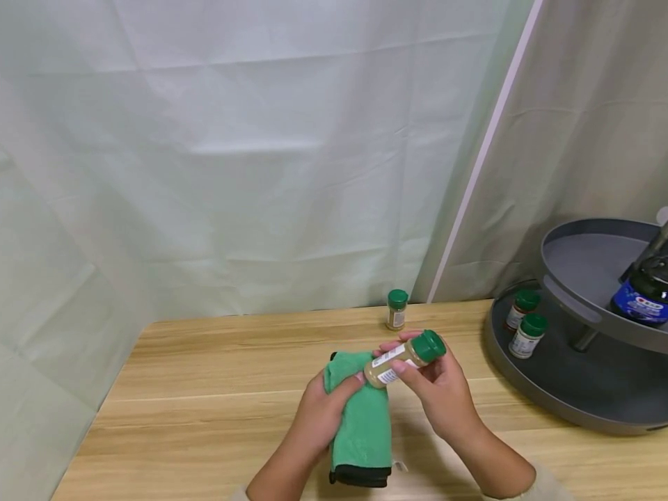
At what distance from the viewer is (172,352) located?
2.133ft

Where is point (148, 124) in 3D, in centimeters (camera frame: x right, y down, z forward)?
(-23.6, -17.8, 42.3)

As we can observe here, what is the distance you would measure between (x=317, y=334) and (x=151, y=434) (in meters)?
0.322

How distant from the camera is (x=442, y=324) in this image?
0.662 meters

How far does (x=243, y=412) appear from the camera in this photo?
0.537 meters

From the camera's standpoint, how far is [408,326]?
662 mm

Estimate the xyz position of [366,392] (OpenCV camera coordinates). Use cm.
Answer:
(4.1, 19.4, 40.3)

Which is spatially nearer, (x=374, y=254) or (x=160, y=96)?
(x=160, y=96)

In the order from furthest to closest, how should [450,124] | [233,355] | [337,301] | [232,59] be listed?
1. [337,301]
2. [233,355]
3. [450,124]
4. [232,59]

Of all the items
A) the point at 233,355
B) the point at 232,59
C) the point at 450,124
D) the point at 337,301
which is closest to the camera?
the point at 232,59

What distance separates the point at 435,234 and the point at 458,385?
31.5cm

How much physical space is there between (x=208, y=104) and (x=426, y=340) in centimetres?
40.9

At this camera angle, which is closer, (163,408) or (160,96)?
(160,96)

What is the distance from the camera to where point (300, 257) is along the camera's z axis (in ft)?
1.955

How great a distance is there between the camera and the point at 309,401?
399 millimetres

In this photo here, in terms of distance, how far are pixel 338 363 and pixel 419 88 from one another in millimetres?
408

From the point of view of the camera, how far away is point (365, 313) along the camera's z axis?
0.698 metres

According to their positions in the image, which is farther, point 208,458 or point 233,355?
point 233,355

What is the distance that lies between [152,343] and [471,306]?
2.188 ft

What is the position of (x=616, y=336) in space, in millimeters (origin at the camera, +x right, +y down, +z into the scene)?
(353, 119, 403)

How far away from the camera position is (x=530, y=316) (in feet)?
1.747

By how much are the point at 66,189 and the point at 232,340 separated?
0.398 meters

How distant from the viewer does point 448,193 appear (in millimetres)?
551
